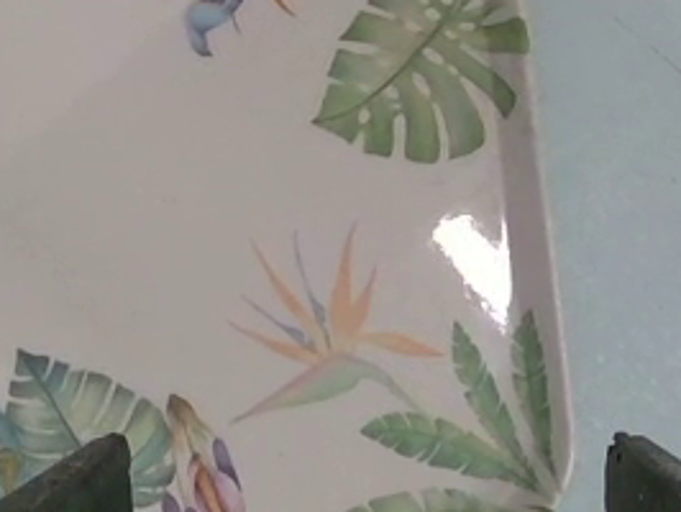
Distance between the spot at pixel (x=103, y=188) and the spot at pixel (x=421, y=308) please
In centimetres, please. roughly 12.3 cm
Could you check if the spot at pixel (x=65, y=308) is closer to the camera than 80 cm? Yes.
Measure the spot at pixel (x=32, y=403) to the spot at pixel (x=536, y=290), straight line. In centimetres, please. Best guess: 18.7 cm.
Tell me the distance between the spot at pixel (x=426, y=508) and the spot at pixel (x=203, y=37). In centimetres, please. Close to 19.1 cm.
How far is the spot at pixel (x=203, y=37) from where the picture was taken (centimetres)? It's about 37.4 cm away.
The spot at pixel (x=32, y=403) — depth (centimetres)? It's roughly 35.3 cm from the lens.
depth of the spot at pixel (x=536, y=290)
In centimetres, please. I'd say 37.4 cm.
